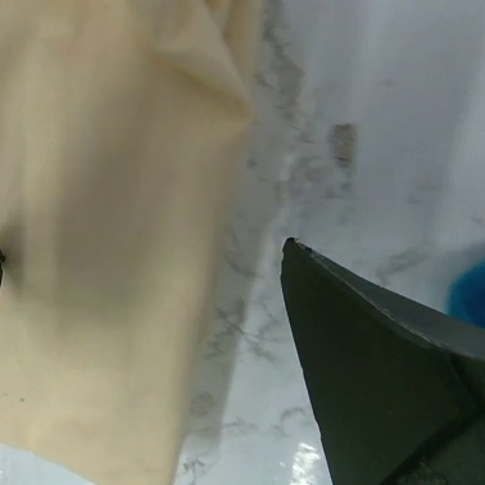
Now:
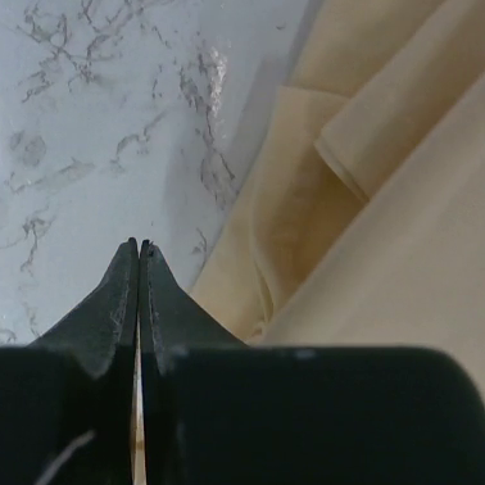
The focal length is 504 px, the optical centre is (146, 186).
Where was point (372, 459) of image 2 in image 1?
on the gripper
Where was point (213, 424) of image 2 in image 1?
on the gripper
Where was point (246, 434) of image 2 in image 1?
on the gripper
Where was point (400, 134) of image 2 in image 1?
out of view
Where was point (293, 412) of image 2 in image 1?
on the gripper
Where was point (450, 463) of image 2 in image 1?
on the gripper
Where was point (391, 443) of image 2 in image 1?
on the gripper
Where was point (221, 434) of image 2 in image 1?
on the gripper
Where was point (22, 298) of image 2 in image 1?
out of view
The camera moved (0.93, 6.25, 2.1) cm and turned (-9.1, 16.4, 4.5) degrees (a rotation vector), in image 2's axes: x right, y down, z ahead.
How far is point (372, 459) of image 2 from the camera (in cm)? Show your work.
In image 1: it moves with the camera, so can't triangulate
Estimated depth ≈ 2.9 cm
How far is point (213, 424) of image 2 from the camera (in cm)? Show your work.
In image 1: it moves with the camera, so can't triangulate
Estimated depth ≈ 3.1 cm
